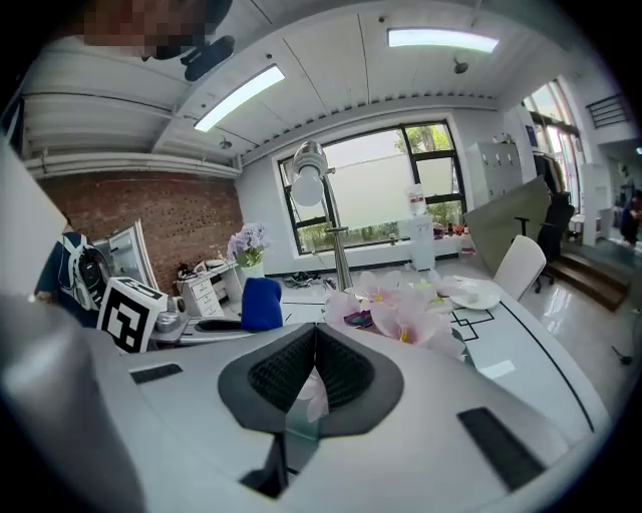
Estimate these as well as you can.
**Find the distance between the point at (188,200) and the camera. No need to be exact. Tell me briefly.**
Estimated at 2.1 m.

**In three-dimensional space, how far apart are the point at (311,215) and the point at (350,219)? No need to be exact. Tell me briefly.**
Around 0.8 m.

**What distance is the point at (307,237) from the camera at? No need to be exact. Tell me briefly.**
That's 3.3 m.

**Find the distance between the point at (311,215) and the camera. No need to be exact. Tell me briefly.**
Depth: 3.1 m.

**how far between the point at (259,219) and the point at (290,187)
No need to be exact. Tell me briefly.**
~1.0 m

